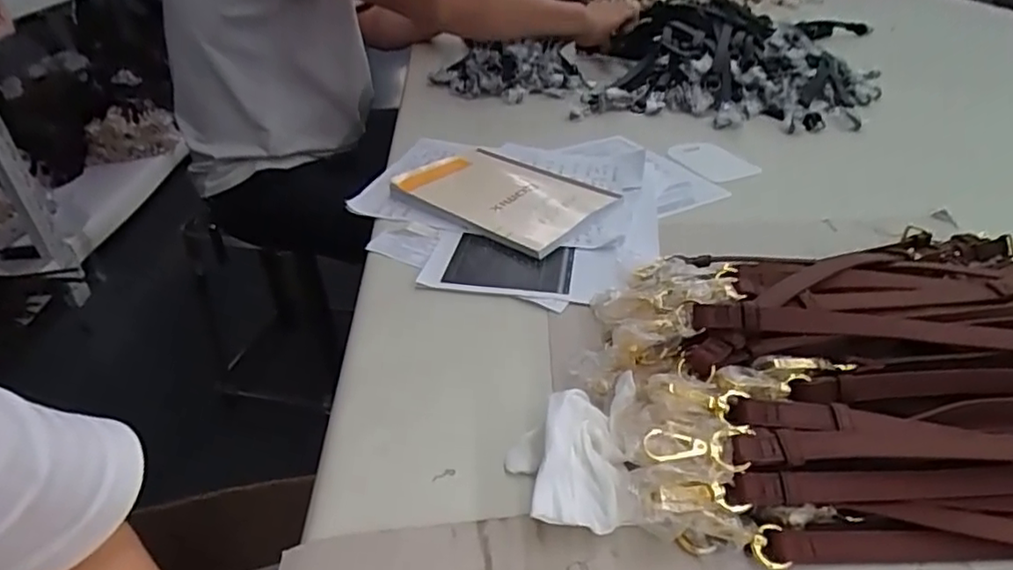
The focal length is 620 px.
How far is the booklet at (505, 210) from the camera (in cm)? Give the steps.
Edge pixels: (391, 180), (620, 198)
Physical span ≈ 24.9 cm
Span in the image = sqrt((620 - 391)^2 + (198 - 180)^2) = 230 px
Depth = focal length * physical span / span in the image = 620 * 24.9 / 230 = 67.1 cm
